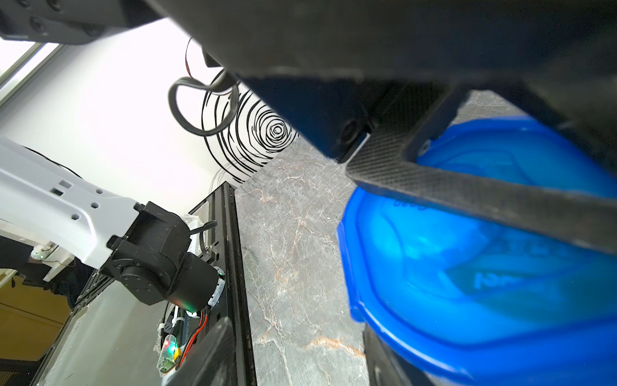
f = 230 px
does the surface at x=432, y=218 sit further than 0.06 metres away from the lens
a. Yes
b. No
a
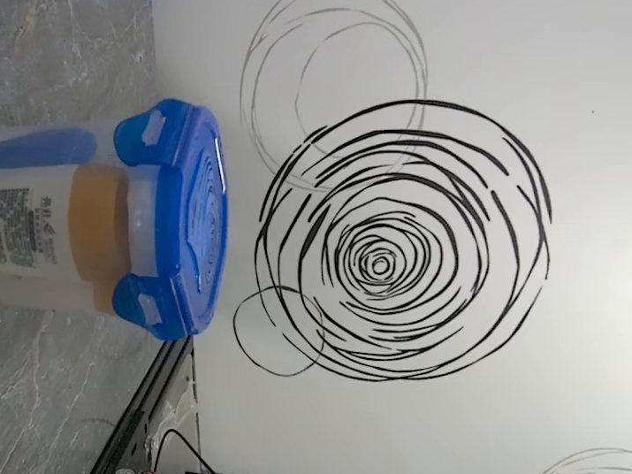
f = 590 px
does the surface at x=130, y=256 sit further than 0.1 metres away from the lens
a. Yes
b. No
a
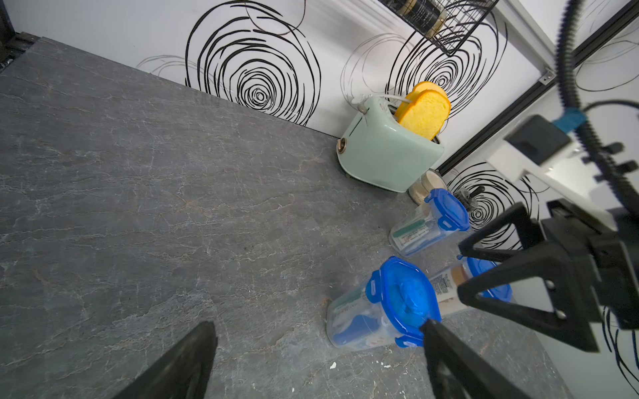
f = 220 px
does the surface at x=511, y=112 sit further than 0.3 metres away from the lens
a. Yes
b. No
a
